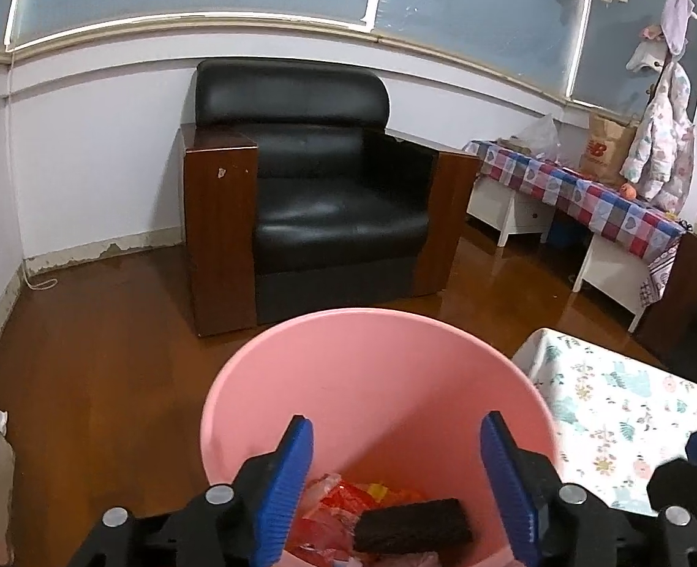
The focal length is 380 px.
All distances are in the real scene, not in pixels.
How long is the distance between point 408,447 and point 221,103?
128.6 cm

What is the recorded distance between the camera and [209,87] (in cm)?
117.3

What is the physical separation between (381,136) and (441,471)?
1.26 metres

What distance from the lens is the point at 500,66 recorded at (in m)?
1.79

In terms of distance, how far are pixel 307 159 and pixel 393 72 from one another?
0.70m

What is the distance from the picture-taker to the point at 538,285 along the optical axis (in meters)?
1.60

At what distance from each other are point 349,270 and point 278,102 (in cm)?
71.0

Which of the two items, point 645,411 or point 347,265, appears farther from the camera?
point 347,265

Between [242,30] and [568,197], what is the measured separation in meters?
1.59

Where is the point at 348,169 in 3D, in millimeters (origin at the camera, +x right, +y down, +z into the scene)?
(-9, -443, 1426)

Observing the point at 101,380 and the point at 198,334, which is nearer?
the point at 101,380

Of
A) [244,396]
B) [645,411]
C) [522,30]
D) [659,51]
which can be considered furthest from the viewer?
[522,30]

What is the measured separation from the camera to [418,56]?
156.4cm

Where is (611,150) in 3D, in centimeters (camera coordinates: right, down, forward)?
(128.8, -72.2, 148.5)

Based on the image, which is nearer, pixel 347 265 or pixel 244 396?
pixel 244 396

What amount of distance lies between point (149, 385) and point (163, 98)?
1.08 meters

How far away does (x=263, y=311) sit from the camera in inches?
42.43

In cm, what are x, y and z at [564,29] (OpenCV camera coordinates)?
(132.6, -175.2, 177.3)

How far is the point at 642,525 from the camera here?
52 mm

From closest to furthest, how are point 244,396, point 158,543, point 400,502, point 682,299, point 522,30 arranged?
point 158,543 < point 244,396 < point 400,502 < point 682,299 < point 522,30

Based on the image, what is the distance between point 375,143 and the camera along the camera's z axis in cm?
137.5

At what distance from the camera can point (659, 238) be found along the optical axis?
1.13m

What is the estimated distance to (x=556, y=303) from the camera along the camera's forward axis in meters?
1.48
